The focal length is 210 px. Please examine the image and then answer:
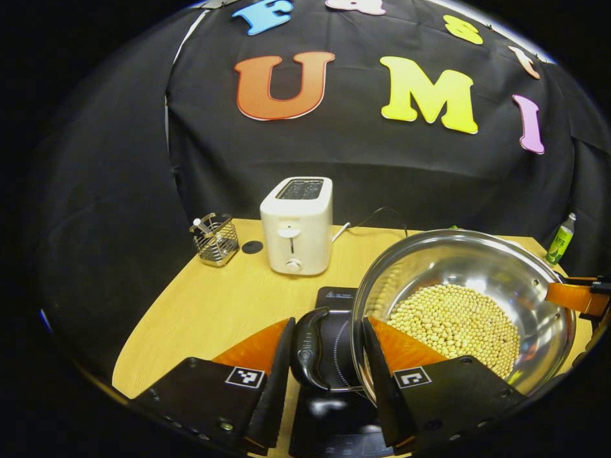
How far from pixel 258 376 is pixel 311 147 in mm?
593

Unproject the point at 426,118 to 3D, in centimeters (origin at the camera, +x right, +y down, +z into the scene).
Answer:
(34.9, -38.7, 46.2)

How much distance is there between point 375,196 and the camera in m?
0.596

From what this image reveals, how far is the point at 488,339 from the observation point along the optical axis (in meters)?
0.122

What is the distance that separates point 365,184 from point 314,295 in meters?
0.407

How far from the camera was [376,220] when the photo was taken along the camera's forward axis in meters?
0.624

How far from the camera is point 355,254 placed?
0.454m

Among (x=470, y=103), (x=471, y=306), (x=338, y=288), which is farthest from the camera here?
(x=470, y=103)

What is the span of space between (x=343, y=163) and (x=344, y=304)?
450mm

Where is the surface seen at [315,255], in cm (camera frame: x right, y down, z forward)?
(1.7, 5.3, 36.8)

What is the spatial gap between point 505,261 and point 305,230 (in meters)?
0.309

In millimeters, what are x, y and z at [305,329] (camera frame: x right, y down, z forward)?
(-2, 76, 124)

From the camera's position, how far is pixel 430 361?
2.58 inches

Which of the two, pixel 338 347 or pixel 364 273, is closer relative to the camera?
pixel 338 347

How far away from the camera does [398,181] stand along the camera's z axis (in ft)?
1.849

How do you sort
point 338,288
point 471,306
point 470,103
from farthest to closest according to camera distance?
point 470,103 → point 338,288 → point 471,306

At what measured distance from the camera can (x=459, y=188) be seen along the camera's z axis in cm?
53.7

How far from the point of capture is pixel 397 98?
1.464 feet

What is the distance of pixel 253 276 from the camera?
15.44 inches

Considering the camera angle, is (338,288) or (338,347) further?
(338,288)

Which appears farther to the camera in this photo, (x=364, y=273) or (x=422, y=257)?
(x=364, y=273)

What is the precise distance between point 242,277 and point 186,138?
54.3cm

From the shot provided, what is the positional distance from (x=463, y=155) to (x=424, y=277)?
0.573m
